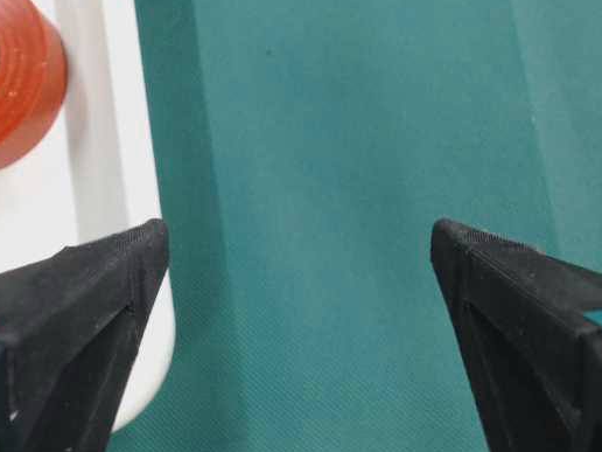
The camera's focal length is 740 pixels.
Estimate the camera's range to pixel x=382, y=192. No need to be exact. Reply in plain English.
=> It's roughly 259 mm from the lens.
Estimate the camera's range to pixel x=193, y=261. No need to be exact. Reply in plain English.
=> It's roughly 260 mm from the lens.
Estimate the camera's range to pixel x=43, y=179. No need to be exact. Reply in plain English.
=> It's roughly 269 mm from the lens.
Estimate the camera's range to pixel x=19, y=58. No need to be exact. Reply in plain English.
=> It's roughly 255 mm from the lens.
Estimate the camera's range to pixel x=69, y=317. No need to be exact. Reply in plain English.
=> It's roughly 113 mm from the lens.
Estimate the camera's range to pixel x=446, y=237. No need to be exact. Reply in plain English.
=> It's roughly 153 mm from the lens.
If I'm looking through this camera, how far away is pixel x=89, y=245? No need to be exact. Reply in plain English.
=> It's 140 mm away.
